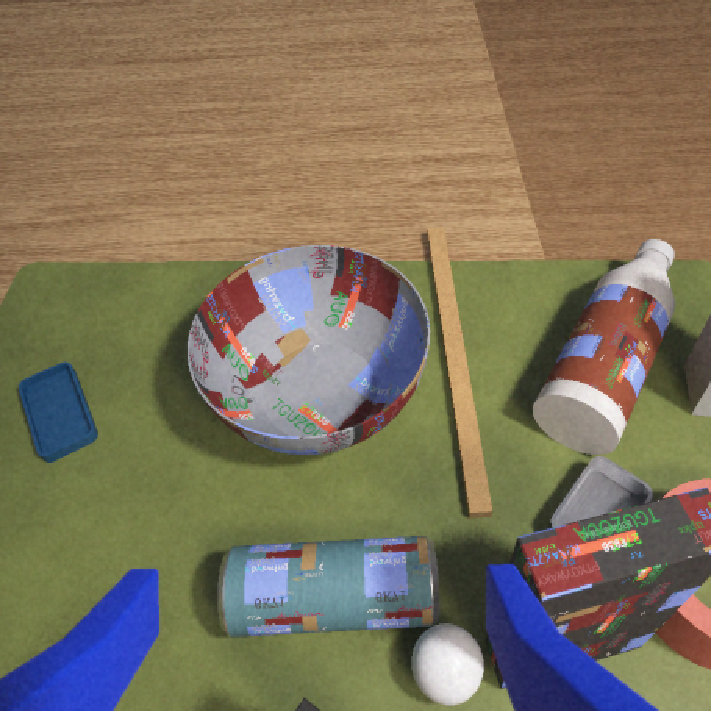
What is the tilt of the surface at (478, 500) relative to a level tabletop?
0 deg.

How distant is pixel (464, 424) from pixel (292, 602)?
18.6 centimetres.

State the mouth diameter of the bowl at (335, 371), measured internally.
17.4 centimetres.

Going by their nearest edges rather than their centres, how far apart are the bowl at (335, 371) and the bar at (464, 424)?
4.0 centimetres.

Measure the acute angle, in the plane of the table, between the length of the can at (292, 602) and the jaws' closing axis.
2 deg.

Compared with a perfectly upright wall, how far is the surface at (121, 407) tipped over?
90 deg.

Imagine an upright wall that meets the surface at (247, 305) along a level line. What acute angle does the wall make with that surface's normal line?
67 deg.

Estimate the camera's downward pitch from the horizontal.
54 deg.

